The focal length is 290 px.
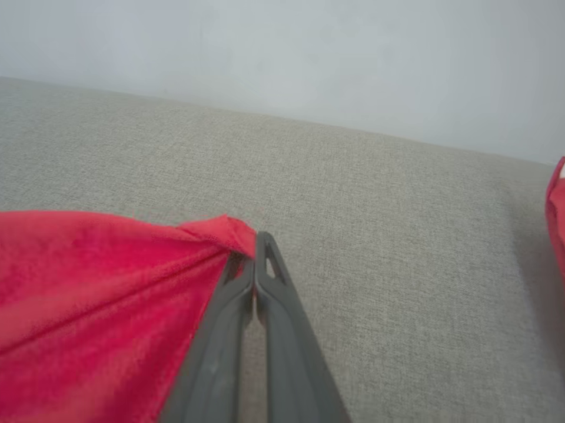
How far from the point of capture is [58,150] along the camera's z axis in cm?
21.8

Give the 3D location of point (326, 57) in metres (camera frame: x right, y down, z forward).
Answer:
(0.055, -0.197, 0.371)

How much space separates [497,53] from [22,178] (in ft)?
1.55

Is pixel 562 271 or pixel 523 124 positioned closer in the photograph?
pixel 562 271

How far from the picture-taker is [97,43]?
0.42 meters

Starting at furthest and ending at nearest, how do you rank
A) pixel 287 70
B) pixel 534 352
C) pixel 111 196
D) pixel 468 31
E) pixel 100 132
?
pixel 287 70, pixel 468 31, pixel 100 132, pixel 111 196, pixel 534 352

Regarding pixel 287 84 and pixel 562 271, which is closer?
pixel 562 271

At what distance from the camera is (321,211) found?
0.648 feet

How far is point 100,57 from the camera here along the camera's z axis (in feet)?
1.44

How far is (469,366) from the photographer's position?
0.14 metres

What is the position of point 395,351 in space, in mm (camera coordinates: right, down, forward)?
(54, 67, 141)

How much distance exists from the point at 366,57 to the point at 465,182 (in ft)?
0.69

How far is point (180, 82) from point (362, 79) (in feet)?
0.89

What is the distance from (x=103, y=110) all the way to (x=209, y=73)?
0.19 m

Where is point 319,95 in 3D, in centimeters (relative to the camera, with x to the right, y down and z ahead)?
(5.1, -16.3, 40.9)

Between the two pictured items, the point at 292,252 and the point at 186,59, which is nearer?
the point at 292,252

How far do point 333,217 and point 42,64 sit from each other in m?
0.60

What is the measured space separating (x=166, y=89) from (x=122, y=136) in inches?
10.14

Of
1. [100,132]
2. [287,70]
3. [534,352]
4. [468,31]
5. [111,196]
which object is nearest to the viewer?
[534,352]

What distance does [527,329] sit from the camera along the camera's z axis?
0.16 meters

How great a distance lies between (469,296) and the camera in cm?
16.5

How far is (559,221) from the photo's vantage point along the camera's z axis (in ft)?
0.53

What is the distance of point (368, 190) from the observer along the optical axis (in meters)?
0.22
